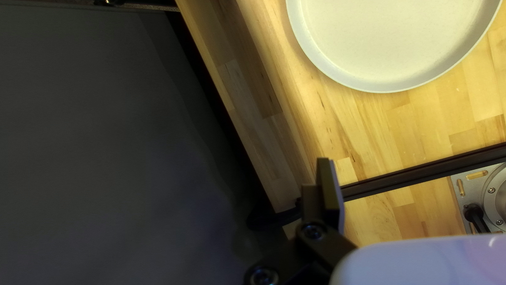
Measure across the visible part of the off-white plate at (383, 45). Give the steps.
Physical size: about 21.4 cm
Edge pixels: (300, 46), (474, 46)
Apparent size = 474 - 300 = 174 px
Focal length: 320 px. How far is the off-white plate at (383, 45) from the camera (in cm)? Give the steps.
Distance = focal length * physical size / apparent size = 320 * 21.4 / 174 = 39.4 cm
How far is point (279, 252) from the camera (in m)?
0.101
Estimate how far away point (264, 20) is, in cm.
43.8
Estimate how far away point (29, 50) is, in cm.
35.3
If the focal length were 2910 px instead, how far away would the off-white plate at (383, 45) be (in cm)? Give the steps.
Distance = focal length * physical size / apparent size = 2910 * 21.4 / 174 = 357.9 cm
